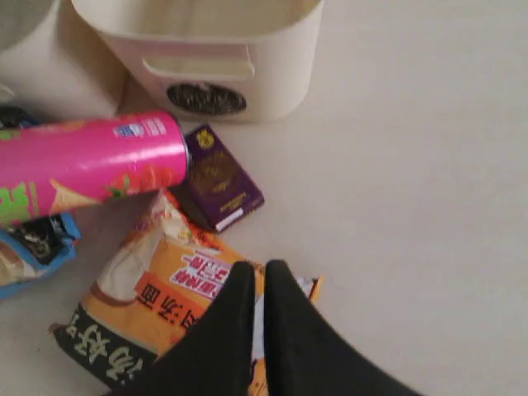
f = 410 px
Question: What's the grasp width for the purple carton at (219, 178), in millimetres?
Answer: 50 millimetres

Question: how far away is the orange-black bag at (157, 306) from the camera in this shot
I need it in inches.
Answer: 11.7 inches

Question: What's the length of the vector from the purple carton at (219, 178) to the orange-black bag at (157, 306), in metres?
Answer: 0.112 metres

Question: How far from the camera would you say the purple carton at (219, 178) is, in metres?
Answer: 0.345 metres

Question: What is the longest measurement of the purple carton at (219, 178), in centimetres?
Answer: 8.7 centimetres

